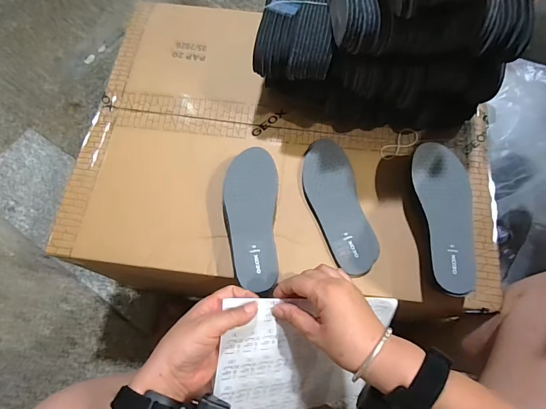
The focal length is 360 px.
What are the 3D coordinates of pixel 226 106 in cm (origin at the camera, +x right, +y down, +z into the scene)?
(-7.4, -15.6, 56.6)

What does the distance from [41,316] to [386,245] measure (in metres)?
0.74

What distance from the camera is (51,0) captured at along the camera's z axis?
112.0cm

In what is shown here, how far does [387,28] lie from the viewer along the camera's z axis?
0.37 metres

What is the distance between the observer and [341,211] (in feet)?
1.62

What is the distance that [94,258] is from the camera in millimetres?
481

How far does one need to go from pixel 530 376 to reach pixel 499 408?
123mm

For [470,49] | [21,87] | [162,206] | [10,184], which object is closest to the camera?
[470,49]

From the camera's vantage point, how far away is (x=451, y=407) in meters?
0.28

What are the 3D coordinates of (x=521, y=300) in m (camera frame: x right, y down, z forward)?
(0.291, 0.113, 0.418)

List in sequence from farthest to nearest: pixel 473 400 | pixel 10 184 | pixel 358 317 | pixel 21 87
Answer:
pixel 21 87, pixel 10 184, pixel 358 317, pixel 473 400

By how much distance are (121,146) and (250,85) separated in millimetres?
222

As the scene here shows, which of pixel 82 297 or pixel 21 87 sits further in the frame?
pixel 21 87

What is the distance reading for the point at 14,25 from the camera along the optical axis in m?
1.08

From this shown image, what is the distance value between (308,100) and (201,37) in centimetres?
24.3

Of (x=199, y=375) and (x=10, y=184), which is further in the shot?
(x=10, y=184)

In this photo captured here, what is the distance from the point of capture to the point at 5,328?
76.6cm

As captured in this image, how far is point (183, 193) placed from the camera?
20.39 inches

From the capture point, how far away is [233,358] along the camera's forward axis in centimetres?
37.2

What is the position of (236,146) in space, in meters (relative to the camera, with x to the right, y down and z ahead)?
(-0.056, -0.088, 0.542)

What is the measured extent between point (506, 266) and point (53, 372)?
93.4 centimetres

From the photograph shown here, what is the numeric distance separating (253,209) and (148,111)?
0.25m

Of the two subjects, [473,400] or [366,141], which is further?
[366,141]
